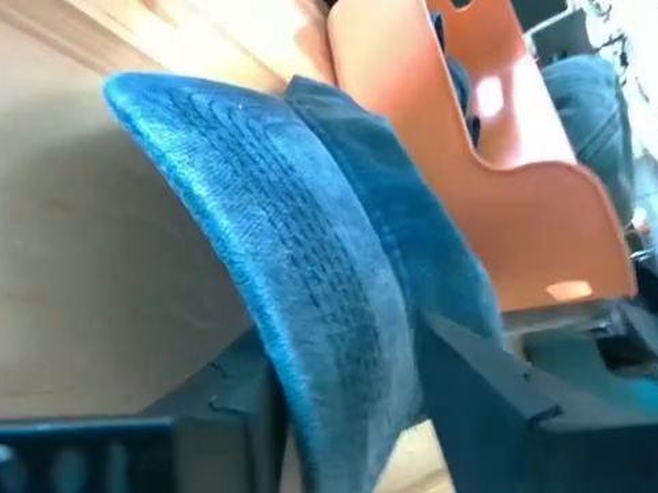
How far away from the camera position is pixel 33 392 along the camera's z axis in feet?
0.318

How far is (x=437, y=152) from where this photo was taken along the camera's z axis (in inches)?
8.89

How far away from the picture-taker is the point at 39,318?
0.102 m

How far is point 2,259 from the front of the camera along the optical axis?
9.8cm

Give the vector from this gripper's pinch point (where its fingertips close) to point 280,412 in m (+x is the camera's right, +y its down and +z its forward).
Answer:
(-0.017, 0.011, -0.028)

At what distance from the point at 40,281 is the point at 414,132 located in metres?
0.189

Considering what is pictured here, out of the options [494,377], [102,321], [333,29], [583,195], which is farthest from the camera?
[333,29]

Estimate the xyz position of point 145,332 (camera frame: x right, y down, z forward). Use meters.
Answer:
(-0.052, 0.025, 0.125)

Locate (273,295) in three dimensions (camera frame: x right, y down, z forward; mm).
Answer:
(-10, 9, 80)

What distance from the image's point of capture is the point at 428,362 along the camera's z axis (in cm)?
9.7

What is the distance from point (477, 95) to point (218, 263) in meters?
0.317

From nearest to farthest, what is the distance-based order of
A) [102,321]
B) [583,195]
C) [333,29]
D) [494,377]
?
[494,377] → [102,321] → [583,195] → [333,29]

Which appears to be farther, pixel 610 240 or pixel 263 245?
pixel 610 240

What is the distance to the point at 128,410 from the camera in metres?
0.115

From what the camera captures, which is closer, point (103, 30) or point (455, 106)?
point (103, 30)

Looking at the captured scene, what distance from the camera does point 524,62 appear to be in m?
0.373

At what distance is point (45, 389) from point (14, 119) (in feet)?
0.218

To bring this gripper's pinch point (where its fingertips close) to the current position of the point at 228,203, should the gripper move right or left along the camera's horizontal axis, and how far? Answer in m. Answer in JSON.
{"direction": "left", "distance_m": 0.027}

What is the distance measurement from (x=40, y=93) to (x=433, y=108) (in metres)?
0.178

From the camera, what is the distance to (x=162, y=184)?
0.145 m

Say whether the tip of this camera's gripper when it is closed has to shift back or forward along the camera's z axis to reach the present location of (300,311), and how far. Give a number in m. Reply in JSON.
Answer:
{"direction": "back", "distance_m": 0.027}

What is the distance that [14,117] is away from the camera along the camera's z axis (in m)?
0.109

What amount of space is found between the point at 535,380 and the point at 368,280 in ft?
0.131

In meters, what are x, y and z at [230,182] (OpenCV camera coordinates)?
(-0.019, -0.012, 0.084)

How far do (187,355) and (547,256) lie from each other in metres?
0.157

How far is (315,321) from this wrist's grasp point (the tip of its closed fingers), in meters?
0.027

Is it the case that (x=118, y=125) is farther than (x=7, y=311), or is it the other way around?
(x=118, y=125)
